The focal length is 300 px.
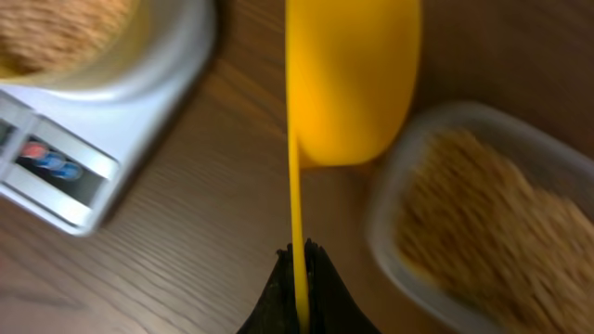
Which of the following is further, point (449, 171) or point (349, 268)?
point (349, 268)

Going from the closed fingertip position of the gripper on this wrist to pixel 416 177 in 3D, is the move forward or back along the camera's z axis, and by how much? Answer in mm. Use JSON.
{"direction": "forward", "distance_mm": 86}

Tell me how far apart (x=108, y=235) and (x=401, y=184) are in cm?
21.2

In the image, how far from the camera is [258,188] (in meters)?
0.23

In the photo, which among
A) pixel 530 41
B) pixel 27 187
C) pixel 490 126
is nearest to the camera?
pixel 490 126

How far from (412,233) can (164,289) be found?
0.18 m

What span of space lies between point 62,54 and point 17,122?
2.62 inches

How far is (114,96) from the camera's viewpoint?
0.676 feet

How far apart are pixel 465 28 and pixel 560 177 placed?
0.15 meters

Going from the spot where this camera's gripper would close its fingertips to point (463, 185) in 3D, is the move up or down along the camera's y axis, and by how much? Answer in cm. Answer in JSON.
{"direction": "up", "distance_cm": 2.2}

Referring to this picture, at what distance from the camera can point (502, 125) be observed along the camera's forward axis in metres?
0.17

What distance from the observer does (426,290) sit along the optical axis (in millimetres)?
162

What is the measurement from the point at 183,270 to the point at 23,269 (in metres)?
0.12

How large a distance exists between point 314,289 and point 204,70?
0.22 metres

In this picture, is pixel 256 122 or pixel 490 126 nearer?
pixel 490 126

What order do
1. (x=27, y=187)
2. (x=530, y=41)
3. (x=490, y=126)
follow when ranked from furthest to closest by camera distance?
1. (x=530, y=41)
2. (x=27, y=187)
3. (x=490, y=126)

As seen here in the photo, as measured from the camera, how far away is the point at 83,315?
0.22 meters

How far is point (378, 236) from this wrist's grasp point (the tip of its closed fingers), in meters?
0.08

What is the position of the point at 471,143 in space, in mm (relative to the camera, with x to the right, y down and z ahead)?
(114, -14, 193)

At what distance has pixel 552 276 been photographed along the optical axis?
18.7 centimetres

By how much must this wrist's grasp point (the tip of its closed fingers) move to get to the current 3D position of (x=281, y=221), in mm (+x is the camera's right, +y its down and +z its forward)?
(-9, 8, 138)

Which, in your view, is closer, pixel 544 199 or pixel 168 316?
pixel 544 199

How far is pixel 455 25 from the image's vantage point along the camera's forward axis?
0.26 meters

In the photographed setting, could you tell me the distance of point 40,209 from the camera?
210 mm

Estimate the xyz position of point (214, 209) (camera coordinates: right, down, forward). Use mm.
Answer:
(-61, 34, 231)

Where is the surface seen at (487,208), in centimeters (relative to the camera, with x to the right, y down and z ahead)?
(12.4, 2.7, 19.1)

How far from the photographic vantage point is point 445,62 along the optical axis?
0.846ft
